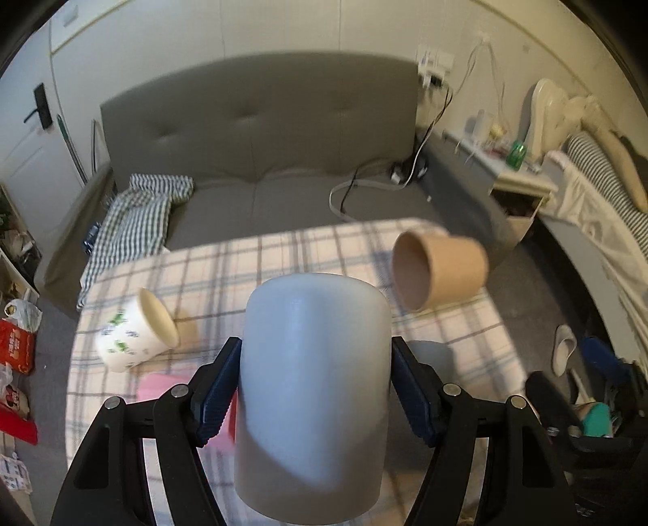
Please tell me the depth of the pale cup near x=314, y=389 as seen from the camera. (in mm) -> 76
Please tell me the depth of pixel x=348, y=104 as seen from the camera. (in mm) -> 671
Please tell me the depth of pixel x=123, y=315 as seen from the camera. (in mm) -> 192
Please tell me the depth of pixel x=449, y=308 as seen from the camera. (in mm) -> 276
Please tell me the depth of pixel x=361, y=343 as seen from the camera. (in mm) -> 87
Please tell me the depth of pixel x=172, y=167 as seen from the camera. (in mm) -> 725
